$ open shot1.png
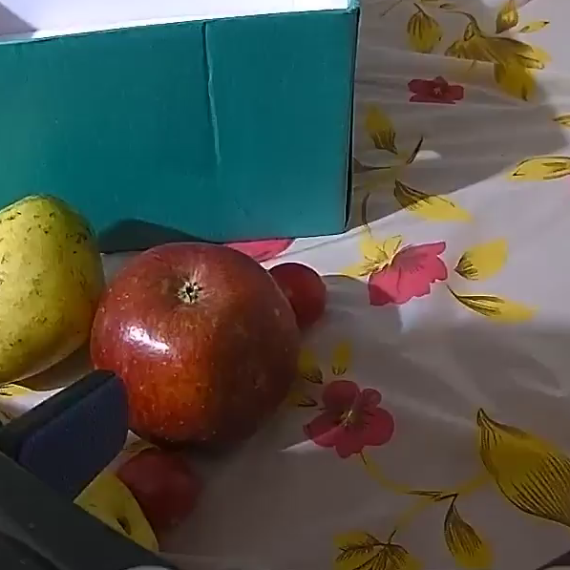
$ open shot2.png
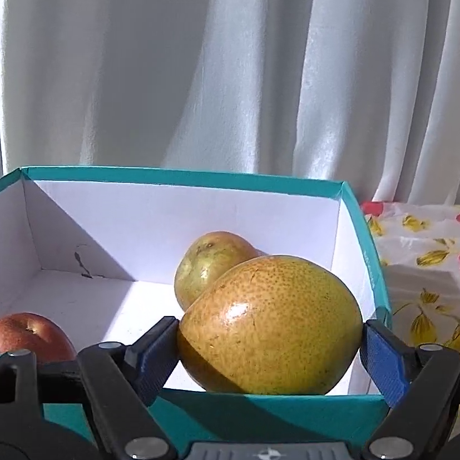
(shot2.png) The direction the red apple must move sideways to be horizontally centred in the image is right.
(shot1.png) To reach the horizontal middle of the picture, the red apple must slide right.
